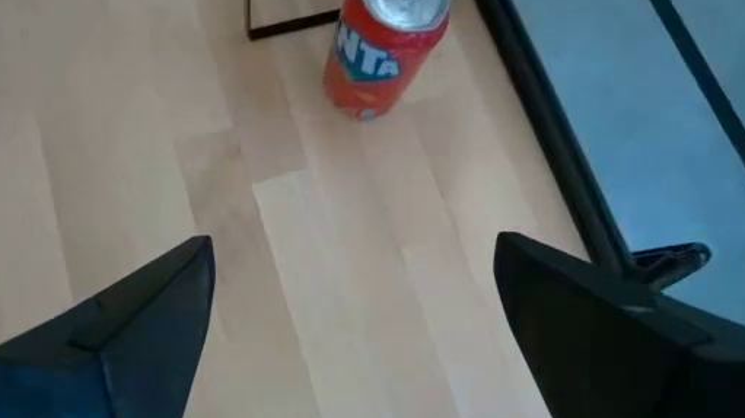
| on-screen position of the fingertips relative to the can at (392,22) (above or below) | below |
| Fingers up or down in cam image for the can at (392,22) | up |
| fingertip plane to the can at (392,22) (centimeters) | 19 |
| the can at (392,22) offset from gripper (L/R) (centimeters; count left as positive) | -4 |
